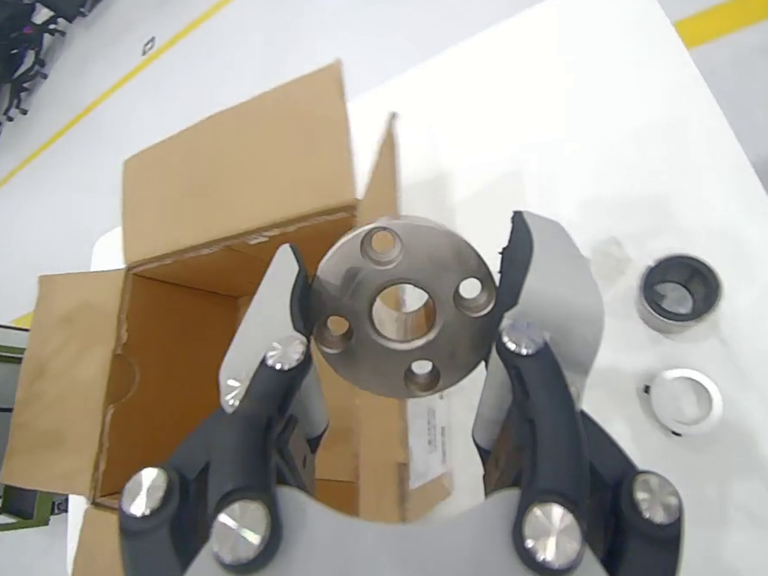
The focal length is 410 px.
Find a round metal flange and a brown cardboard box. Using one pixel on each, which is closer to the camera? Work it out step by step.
Round metal flange: at (371, 315), depth ~ 12.0 cm
Brown cardboard box: at (127, 350), depth ~ 42.0 cm
Compare the depths: 12.0 < 42.0
Answer: round metal flange
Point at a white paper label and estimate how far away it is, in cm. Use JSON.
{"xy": [429, 413], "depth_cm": 35.1}
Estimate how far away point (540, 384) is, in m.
0.074
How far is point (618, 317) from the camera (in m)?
0.351
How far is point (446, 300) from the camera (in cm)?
11.5
